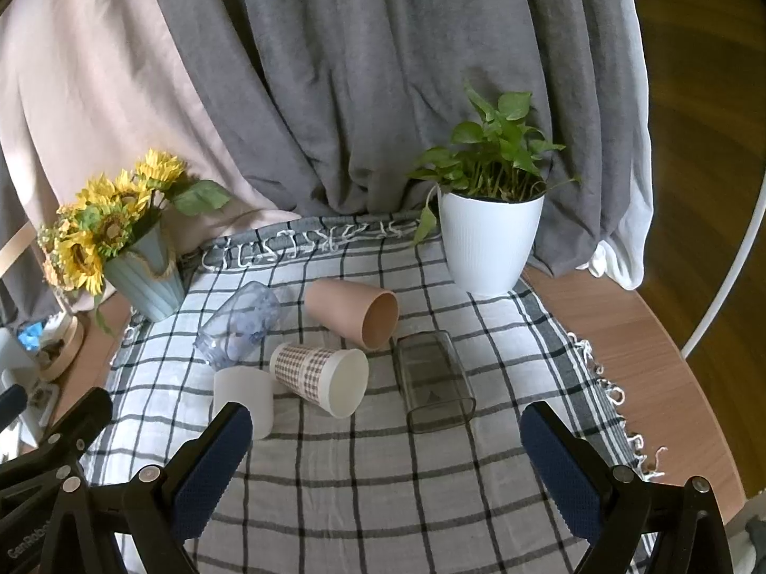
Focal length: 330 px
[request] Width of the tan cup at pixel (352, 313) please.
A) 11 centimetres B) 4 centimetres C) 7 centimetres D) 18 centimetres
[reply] C
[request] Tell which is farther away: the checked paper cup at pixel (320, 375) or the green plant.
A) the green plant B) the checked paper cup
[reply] A
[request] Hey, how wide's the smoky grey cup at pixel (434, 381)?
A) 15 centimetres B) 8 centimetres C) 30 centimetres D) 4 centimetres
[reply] B
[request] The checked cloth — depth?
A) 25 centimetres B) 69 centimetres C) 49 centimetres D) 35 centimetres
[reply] A
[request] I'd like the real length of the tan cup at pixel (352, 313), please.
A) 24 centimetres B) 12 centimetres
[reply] B
